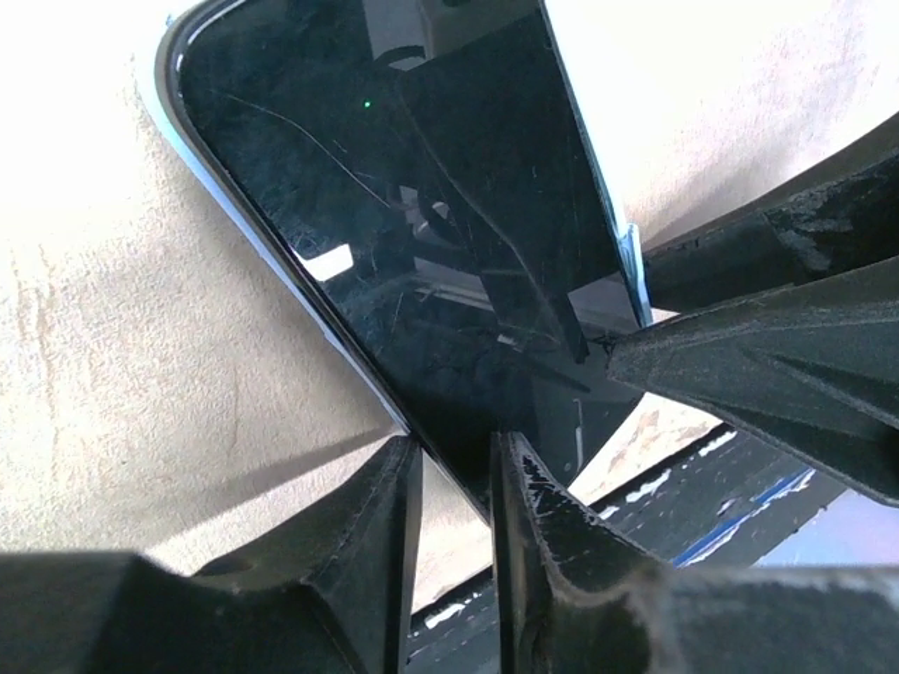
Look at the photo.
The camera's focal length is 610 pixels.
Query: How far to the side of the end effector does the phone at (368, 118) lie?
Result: Left 0.014m.
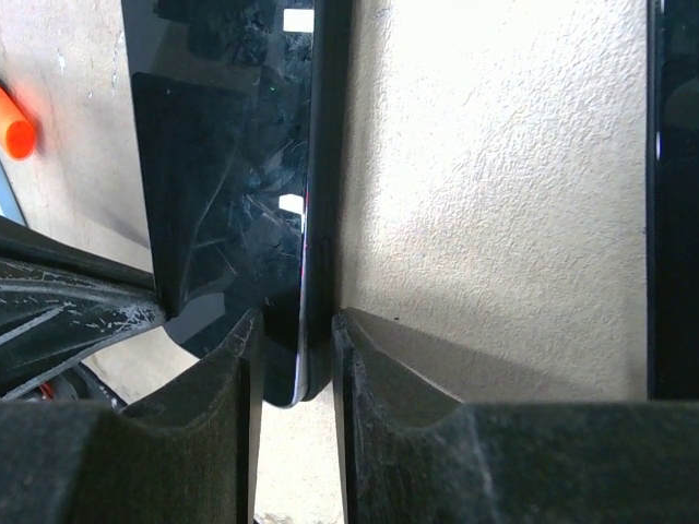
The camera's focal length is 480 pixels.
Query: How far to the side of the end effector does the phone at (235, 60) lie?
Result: Left 0.016m.
